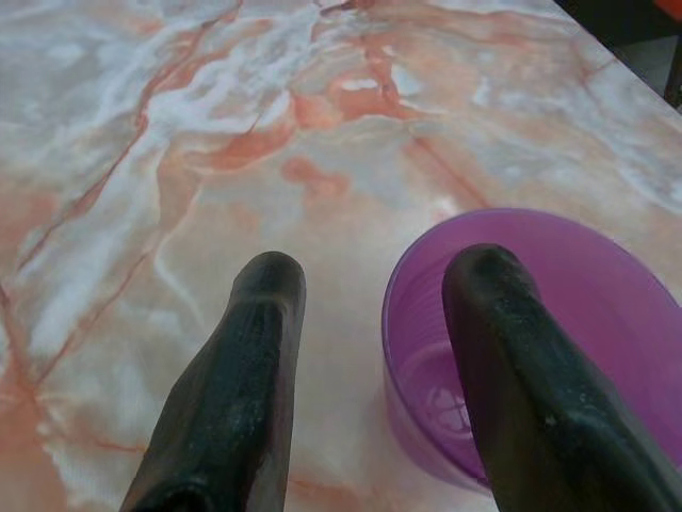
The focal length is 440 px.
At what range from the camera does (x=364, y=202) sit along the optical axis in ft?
0.801

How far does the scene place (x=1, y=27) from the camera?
34.5 centimetres

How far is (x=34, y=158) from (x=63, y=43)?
0.130 m

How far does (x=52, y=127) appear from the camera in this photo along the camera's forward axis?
0.279m

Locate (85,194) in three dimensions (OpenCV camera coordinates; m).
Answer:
(-0.149, -0.035, 0.247)

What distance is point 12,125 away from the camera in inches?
11.03

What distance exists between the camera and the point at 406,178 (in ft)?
0.836

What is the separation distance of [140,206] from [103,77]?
5.29 inches

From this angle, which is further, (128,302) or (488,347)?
(128,302)

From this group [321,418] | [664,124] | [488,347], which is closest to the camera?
[488,347]

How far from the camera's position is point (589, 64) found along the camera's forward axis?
0.322 meters

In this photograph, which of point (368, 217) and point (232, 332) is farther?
point (368, 217)

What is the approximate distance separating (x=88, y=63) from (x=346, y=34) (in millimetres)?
195

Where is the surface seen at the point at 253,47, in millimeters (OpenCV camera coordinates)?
(-70, -159, 330)

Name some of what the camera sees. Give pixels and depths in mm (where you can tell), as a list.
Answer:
- purple cup [597,310]
- counter [160,160]: 262 mm

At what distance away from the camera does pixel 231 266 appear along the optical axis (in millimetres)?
221

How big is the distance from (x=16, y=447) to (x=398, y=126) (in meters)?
0.254

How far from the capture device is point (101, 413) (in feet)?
0.595
